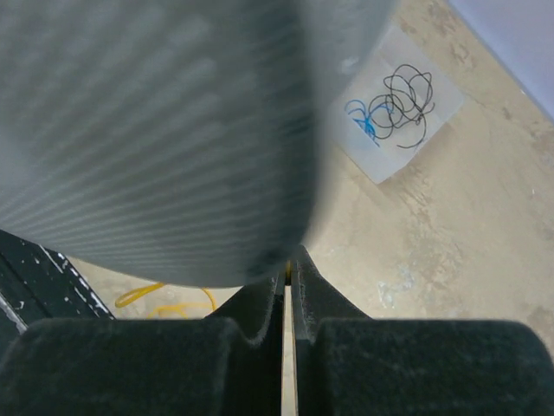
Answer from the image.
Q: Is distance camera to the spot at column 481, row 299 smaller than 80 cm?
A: Yes.
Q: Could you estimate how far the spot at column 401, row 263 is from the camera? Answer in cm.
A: That's 47.3 cm.
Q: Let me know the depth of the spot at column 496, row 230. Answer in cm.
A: That's 52.8 cm.
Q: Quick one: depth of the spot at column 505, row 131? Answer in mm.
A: Close to 590 mm.
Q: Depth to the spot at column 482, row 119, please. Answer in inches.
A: Roughly 23.0 in from the viewpoint.
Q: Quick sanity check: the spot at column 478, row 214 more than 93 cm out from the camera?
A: No.
